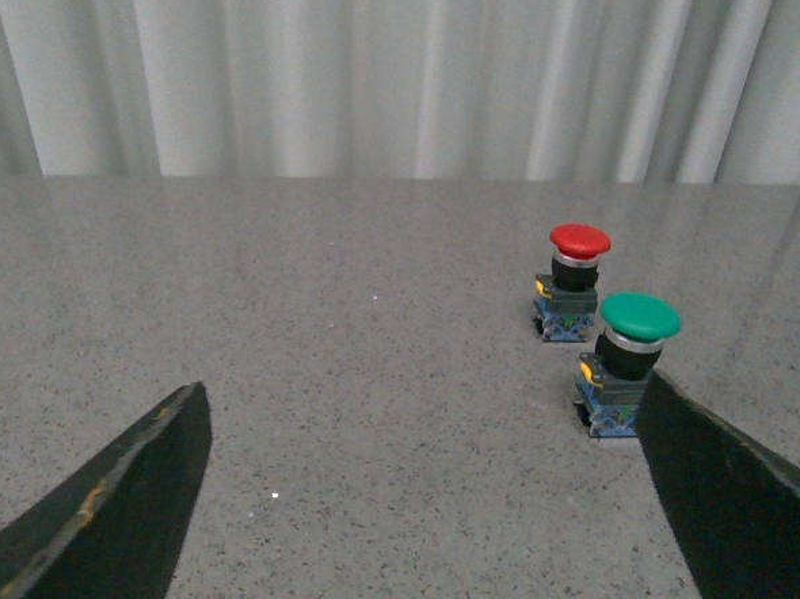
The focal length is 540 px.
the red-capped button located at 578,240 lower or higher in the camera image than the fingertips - Higher.
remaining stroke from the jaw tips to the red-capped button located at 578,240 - 235 millimetres.
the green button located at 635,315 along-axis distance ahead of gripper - 149 millimetres.
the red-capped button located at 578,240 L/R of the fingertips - Right.
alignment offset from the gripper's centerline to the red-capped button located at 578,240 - 128 millimetres to the right, 81 millimetres down.
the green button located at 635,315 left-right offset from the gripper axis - 127 millimetres to the right.
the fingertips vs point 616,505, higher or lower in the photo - Higher.
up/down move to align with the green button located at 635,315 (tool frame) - 81 millimetres down.
